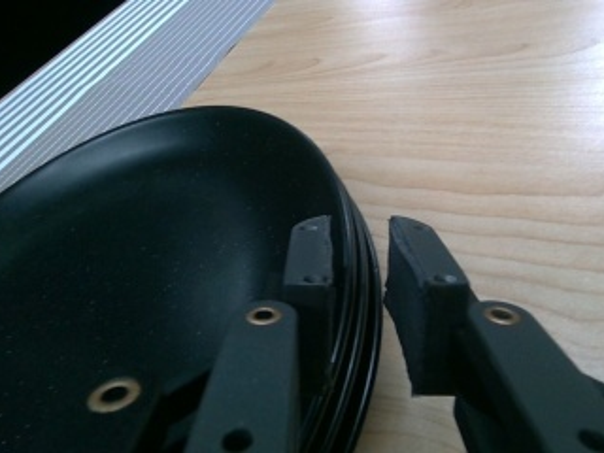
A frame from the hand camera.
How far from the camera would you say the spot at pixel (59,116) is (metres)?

0.403 m.

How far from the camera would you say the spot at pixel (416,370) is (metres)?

0.079 m.

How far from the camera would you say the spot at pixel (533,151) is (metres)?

0.173 m.

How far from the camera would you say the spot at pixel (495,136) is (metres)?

0.187 m.

